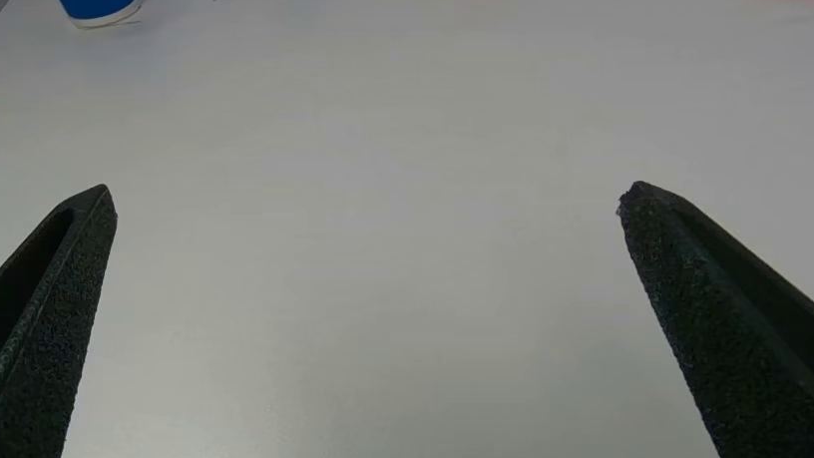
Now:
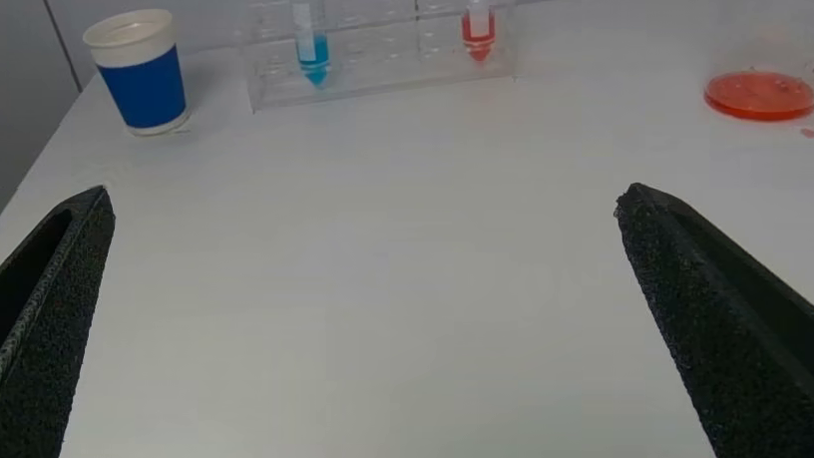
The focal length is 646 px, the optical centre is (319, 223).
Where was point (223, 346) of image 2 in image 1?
[178, 258]
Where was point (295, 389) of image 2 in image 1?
[262, 304]
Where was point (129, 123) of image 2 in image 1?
[71, 13]
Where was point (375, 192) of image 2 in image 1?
[355, 80]
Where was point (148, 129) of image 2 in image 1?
[93, 20]
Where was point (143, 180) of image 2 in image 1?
[87, 76]
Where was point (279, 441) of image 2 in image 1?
[243, 365]
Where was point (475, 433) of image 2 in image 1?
[478, 349]
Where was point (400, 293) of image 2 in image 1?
[385, 192]
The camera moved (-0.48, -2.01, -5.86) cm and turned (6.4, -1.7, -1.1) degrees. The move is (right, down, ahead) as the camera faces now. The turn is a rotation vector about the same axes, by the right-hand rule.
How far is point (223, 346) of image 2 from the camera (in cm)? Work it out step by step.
Same point in image 1: (178, 258)
Lens distortion: small
Corrected for the turn = (178, 258) rotated by (-6.4, 1.7, 1.1) degrees = (195, 328)
Disparity in x = 195 − 223 = -28 px
Pixels from centre = 195 − 319 = -124 px
Depth = (focal length × move right − pixels from centre × move ahead) ÷ disparity = (646 × (-0.48) − (-124) × (-5.86)) ÷ (-28) = (-310.08 − 726.64) ÷ (-28) = -1036.72 ÷ (-28) = 37.0 cm
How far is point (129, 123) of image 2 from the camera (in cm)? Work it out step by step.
Same point in image 1: (71, 13)
Lens distortion: small
Corrected for the turn = (71, 13) rotated by (-6.4, 1.7, 1.1) degrees = (103, 88)
Disparity in y = 88 − 123 = -35 px
Pixels from centre = 88 − 223 = -135 px
Depth = (focal length × move down − pixels from centre × move ahead) ÷ disparity = (646 × (-2.01) − (-135) × (-5.86)) ÷ (-35) = (-1298.46 − 791.1) ÷ (-35) = -2089.56 ÷ (-35) = 59.7 cm
